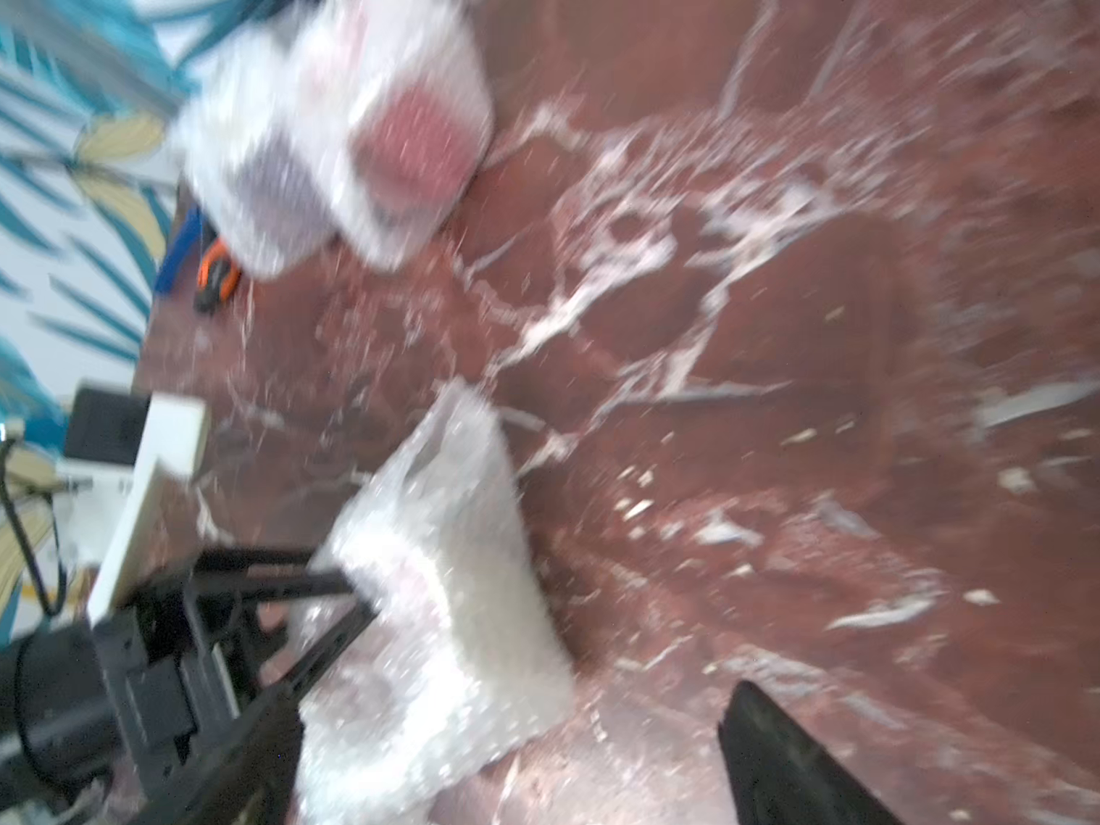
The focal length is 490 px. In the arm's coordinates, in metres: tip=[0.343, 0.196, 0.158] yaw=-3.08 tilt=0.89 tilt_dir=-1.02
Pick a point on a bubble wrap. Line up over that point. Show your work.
Bubble wrap: pixel (451, 681)
Going straight down, the gripper lands at: (678, 638)
Gap right in the picture: about -0.066 m
Gap up in the picture: about -0.011 m
Picture right, in the arm's axes = (cos(yaw), sin(yaw)) = (cos(-3.08), sin(-3.08)) = (-0.998, -0.062)
Picture up, in the arm's axes = (-sin(yaw), cos(yaw)) = (0.062, -0.998)
Move = gap right * picture right + gap up * picture up = -0.066 * (-0.998, -0.062) + (-0.011) * (0.062, -0.998) = (0.065, 0.015) m
Target = tip + move = (0.343, 0.196) + (0.065, 0.015) = (0.408, 0.211) m
Distance to move = sqrt(0.065^2 + 0.015^2) = 0.067 m
Lined up before moving (within 0.02 m)? 0.067 >= 0.02, so no
